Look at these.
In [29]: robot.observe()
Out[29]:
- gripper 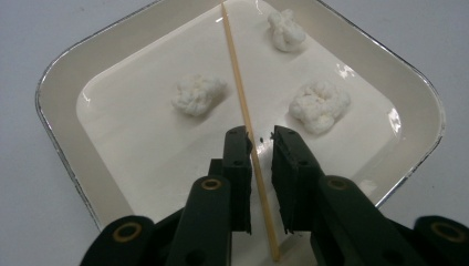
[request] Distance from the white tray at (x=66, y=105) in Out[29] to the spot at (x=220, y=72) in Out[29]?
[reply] 8.2 cm
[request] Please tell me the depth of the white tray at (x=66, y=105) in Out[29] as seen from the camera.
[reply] 12.3 cm
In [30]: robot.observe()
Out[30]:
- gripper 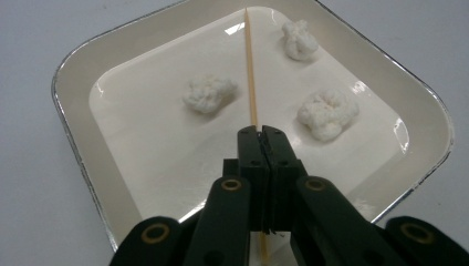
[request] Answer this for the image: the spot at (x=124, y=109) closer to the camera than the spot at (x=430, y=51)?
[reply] yes
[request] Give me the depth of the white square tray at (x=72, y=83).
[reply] 12.4 cm
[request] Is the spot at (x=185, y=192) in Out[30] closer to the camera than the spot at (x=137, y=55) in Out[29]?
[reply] yes
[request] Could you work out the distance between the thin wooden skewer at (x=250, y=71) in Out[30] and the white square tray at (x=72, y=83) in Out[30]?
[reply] 9.5 cm
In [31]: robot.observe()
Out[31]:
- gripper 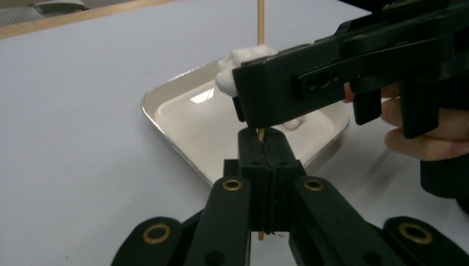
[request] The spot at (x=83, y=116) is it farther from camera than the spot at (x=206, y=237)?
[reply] yes
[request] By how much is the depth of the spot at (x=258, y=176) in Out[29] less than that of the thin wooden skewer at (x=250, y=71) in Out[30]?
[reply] 2.8 cm
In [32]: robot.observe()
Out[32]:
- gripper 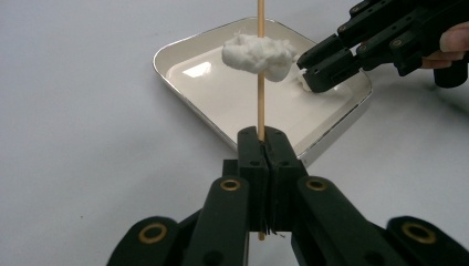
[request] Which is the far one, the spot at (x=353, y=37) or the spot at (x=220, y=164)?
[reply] the spot at (x=353, y=37)
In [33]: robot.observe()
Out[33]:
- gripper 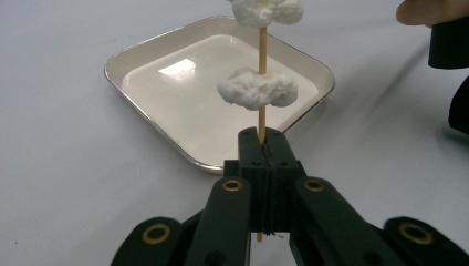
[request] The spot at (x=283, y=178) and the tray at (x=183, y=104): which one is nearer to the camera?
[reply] the spot at (x=283, y=178)
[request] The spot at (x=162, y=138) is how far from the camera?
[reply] 17.3 cm
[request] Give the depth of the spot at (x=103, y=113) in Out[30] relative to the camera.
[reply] 12.8 cm
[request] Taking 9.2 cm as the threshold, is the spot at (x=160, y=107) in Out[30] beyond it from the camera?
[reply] yes
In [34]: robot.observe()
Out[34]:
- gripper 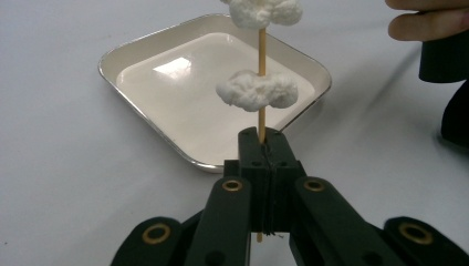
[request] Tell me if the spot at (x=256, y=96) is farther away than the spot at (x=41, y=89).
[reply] no
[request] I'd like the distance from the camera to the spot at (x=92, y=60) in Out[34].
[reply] 21.5 cm
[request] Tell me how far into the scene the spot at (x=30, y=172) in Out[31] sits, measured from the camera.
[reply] 18.0 cm
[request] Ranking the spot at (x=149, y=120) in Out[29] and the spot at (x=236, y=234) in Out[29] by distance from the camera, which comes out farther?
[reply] the spot at (x=149, y=120) in Out[29]
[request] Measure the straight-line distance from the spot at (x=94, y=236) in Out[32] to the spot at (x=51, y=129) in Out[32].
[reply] 8.9 cm
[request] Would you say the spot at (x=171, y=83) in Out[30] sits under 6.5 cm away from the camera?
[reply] no
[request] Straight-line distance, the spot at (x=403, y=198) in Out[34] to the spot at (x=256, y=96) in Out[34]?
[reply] 13.5 cm
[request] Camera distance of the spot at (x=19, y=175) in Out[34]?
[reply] 14.2 cm
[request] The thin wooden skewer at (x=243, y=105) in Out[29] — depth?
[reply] 12.6 cm
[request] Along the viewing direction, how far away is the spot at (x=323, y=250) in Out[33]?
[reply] 5.4 cm
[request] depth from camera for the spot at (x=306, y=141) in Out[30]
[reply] 12.0 cm
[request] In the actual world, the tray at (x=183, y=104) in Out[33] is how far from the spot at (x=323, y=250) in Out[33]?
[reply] 15.9 cm
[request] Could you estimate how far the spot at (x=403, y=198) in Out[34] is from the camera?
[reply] 15.8 cm
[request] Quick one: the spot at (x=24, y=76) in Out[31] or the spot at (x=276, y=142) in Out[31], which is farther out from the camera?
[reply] the spot at (x=24, y=76) in Out[31]
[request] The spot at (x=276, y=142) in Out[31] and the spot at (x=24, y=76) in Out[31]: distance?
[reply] 29.9 cm
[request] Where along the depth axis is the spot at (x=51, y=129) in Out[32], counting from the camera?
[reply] 16.7 cm
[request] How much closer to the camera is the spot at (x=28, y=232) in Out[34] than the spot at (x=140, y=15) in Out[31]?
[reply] 25.4 cm
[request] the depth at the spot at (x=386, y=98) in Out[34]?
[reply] 22.2 cm
